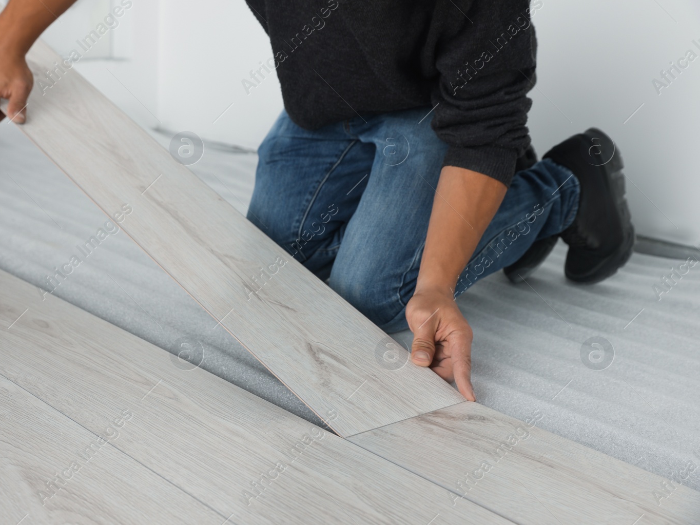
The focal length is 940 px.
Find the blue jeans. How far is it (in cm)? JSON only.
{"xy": [387, 207], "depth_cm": 143.5}
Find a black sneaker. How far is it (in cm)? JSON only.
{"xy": [596, 208], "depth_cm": 157.3}
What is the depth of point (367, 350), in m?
1.26
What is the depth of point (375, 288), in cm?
140.8
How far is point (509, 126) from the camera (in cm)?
128.5
